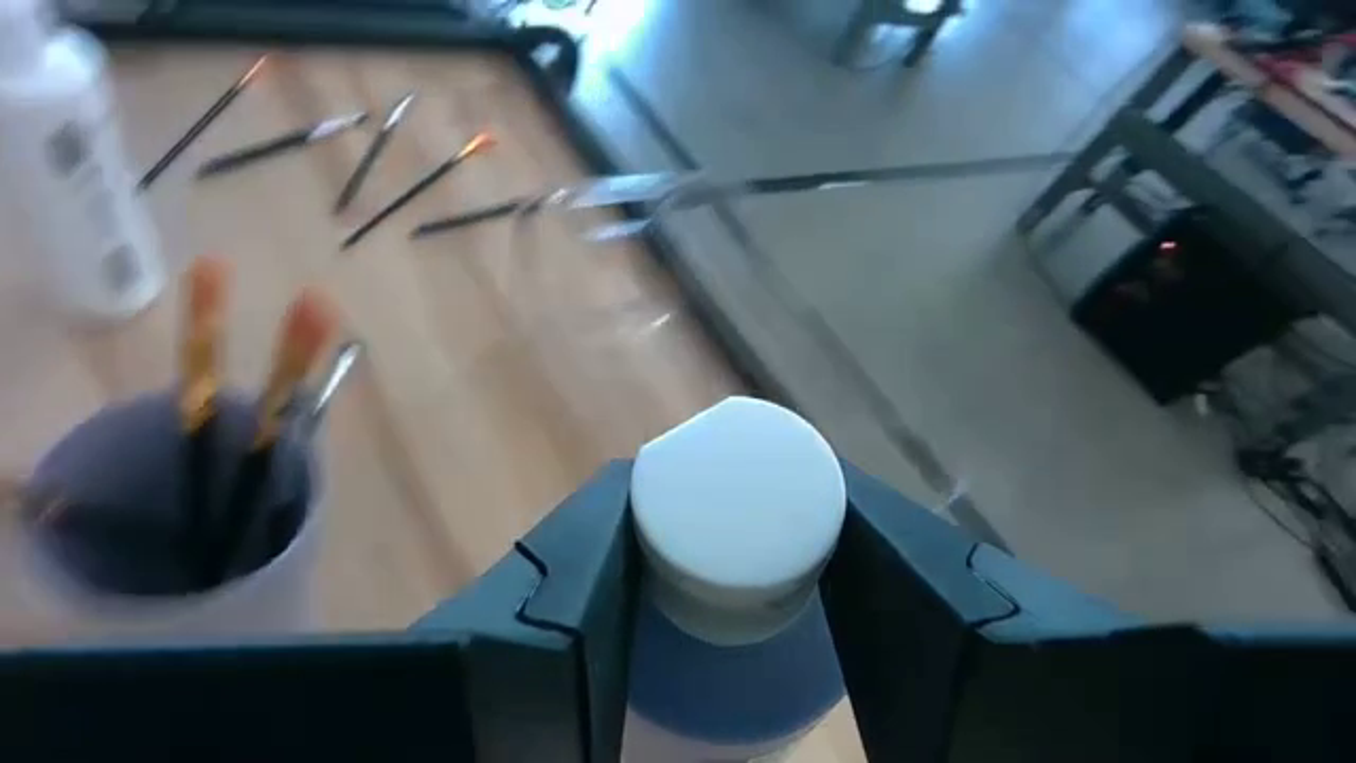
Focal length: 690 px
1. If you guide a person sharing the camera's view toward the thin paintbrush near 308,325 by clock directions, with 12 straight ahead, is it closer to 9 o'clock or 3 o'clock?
9 o'clock
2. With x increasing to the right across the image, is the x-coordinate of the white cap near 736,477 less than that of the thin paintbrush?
No
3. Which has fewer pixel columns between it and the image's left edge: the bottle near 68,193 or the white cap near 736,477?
The bottle
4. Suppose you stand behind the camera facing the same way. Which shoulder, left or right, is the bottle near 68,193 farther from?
Right
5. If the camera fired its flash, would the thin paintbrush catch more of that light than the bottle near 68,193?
Yes
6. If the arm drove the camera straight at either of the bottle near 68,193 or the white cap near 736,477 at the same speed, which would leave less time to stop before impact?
The white cap
